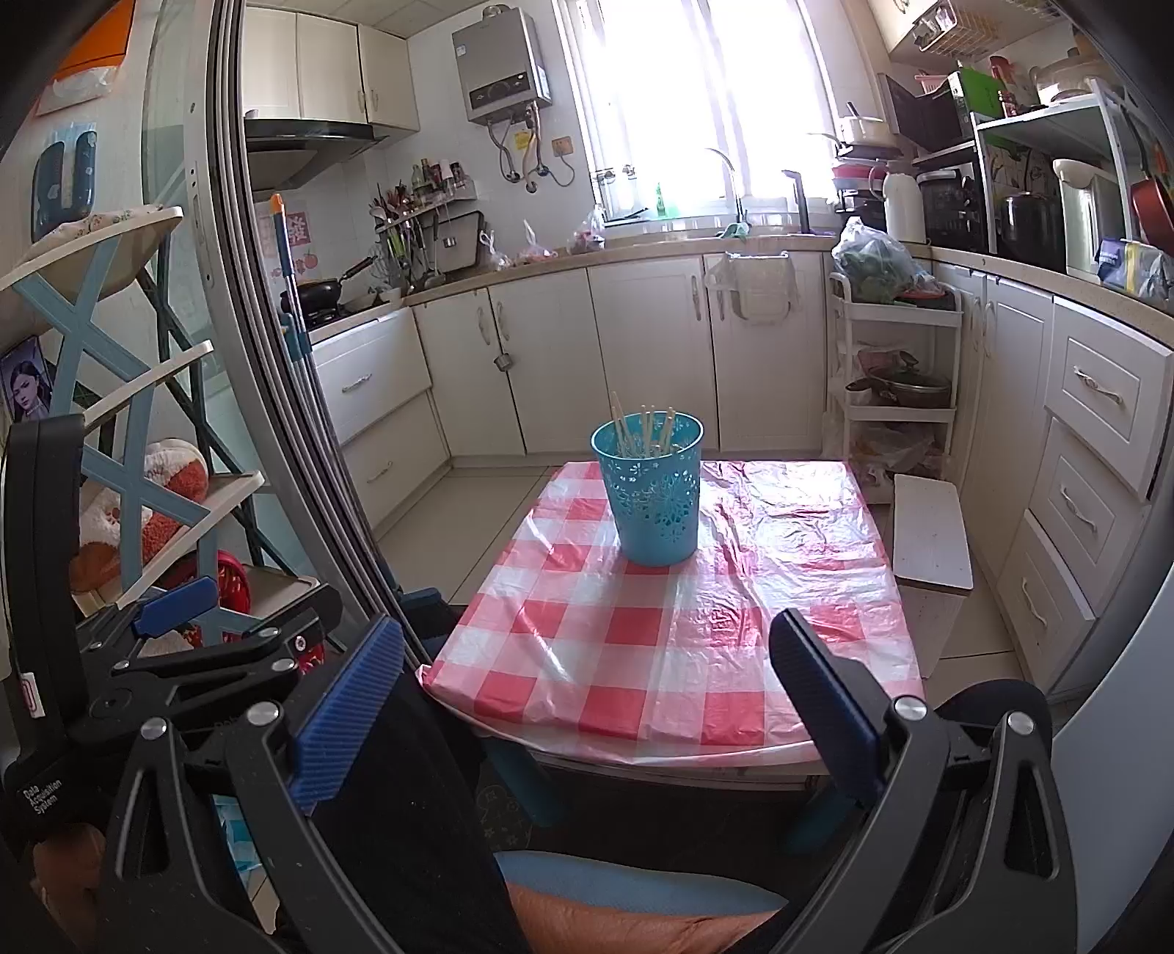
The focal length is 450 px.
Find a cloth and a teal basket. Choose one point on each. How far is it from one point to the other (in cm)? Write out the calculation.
Cloth: at (588, 654), depth ≈ 44.1 cm
Teal basket: at (654, 494), depth ≈ 48.3 cm
Difference in the image plane ≈ 17.7 cm
Depth difference = 48.3 − 44.1 = 4.2 cm
Straight-line distance = √(difference in the image plane² + depth difference²) = √(17.7² + 4.2²) = 18.2 cm
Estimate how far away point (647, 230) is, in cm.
165.8
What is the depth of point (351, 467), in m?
1.338
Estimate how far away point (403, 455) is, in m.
1.605
